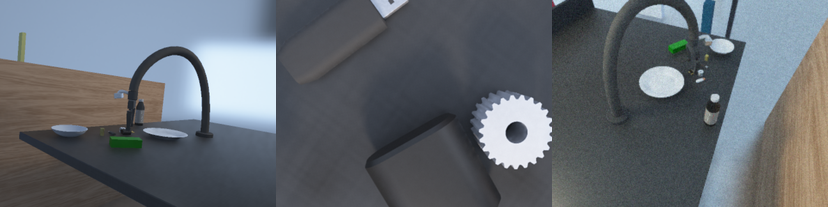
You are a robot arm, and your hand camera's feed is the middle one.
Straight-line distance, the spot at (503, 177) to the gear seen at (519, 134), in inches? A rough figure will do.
Approximately 1 inch.
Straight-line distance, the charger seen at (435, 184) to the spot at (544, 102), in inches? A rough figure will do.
Approximately 2 inches.
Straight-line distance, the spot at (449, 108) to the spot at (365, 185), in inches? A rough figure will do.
Approximately 2 inches.
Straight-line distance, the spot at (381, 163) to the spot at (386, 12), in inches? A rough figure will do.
Approximately 2 inches.
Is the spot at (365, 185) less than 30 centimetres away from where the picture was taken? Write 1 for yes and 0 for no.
1
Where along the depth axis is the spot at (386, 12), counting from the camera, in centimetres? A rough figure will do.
Looks like 15 centimetres.
